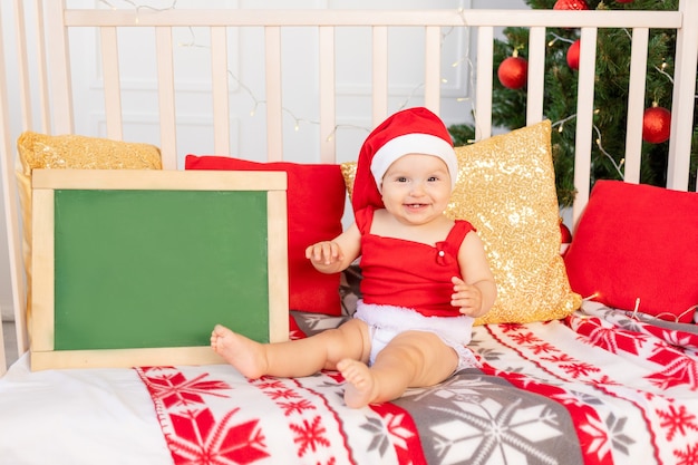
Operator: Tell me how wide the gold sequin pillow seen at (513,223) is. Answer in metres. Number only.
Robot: 0.382
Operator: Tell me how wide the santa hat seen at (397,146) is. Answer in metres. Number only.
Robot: 0.193
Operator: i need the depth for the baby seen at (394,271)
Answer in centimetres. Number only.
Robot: 186.5
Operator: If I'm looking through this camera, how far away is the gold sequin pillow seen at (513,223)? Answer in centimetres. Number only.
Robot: 205.3
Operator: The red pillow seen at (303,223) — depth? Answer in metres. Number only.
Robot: 2.048
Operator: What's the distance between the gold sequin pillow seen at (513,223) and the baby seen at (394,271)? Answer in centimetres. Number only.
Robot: 30.5
